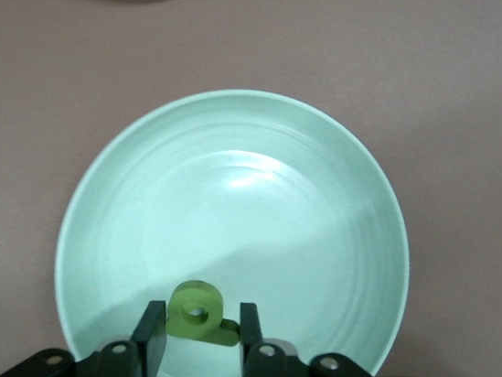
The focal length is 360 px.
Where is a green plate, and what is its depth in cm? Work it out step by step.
Location: (240, 190)
Endpoints: (64, 219), (406, 236)
Size in the image = √((406 - 64)² + (236 - 219)²) = 342 px
True size ≈ 18.9 cm
Depth = focal length × true size / size in the image = 360 × 18.9 / 342 = 19.9 cm
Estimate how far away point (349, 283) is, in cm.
22.3
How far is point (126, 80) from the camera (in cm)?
21.2
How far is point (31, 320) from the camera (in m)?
0.20
